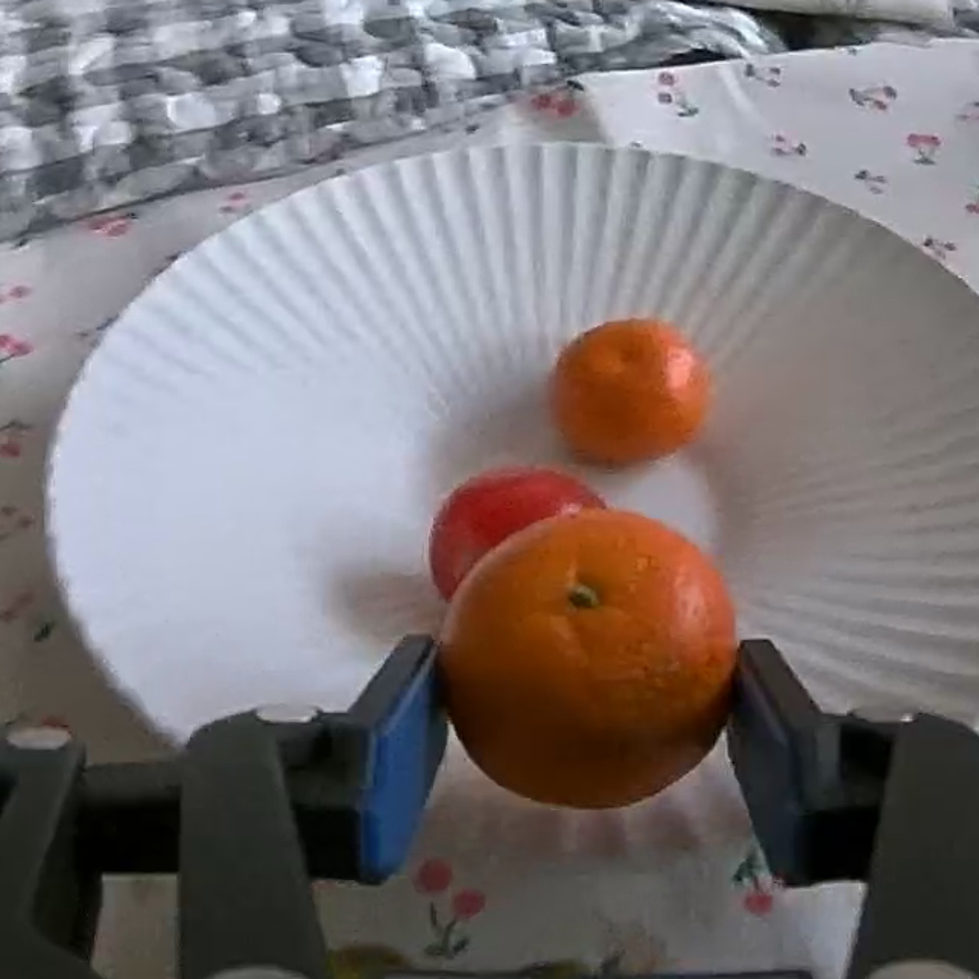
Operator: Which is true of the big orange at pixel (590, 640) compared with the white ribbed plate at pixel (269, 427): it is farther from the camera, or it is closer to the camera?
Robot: Closer.
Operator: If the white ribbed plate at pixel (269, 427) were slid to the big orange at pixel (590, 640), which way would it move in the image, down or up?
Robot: Down.
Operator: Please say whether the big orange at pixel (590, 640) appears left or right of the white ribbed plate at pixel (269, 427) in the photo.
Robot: Right.
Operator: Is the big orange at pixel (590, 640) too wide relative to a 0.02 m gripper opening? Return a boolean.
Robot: True
